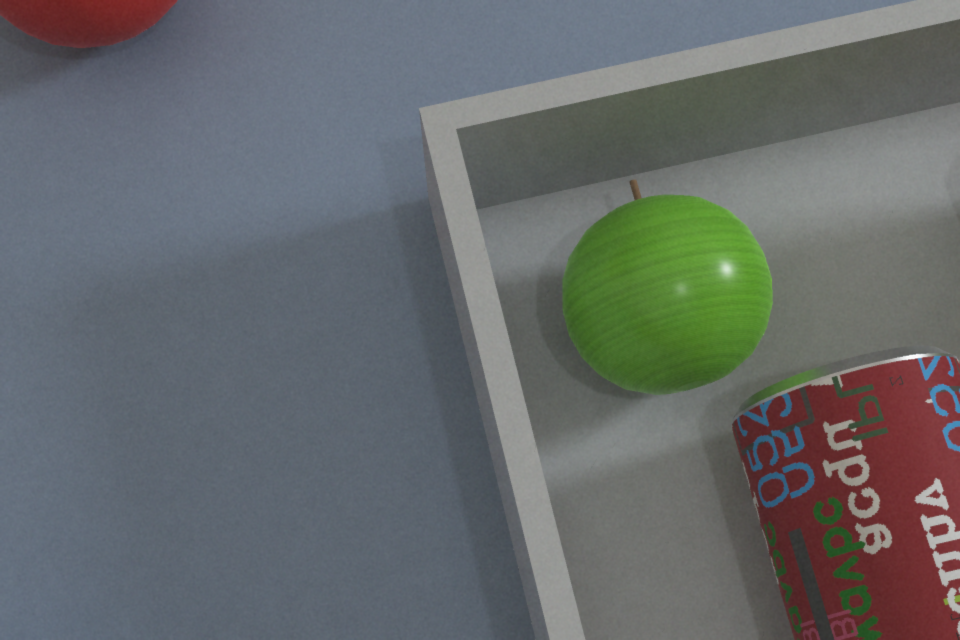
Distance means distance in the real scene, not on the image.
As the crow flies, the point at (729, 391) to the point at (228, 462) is 0.18 m.
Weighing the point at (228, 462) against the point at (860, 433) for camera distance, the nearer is the point at (860, 433).
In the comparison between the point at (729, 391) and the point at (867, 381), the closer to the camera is the point at (867, 381).
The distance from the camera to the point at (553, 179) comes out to 0.50 m.
